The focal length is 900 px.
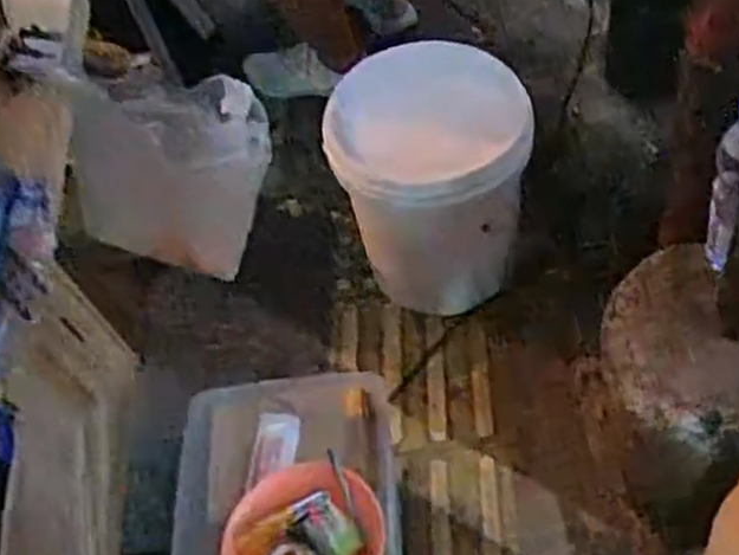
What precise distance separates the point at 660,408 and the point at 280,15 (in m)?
1.30

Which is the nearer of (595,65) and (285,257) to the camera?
(595,65)

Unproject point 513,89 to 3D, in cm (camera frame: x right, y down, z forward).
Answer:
(23.2, -30.2, 141.3)

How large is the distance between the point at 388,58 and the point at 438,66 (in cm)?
8.5

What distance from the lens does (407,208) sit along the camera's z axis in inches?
50.05

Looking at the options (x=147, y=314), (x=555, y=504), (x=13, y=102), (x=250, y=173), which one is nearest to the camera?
(x=13, y=102)

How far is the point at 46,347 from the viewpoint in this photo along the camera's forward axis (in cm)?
111.8

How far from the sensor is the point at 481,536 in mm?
1302

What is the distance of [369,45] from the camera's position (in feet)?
6.81

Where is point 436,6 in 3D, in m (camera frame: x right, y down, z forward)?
(0.146, -0.579, 1.897)

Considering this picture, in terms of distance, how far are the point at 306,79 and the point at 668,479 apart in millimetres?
1145

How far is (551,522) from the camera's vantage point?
1300 millimetres

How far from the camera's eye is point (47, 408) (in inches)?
44.43

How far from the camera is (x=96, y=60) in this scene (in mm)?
1656

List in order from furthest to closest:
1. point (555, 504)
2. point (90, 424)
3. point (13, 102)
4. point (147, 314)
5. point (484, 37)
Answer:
1. point (484, 37)
2. point (147, 314)
3. point (555, 504)
4. point (90, 424)
5. point (13, 102)

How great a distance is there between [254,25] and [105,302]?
0.72 m

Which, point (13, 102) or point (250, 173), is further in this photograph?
point (250, 173)

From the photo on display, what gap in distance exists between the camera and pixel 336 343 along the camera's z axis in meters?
1.59

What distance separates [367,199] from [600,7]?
21.84 inches

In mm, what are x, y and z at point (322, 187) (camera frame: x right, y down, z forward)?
(-84, -168, 1685)

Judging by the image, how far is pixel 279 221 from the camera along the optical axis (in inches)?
64.64

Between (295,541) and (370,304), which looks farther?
(370,304)

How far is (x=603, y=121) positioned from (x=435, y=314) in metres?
0.43
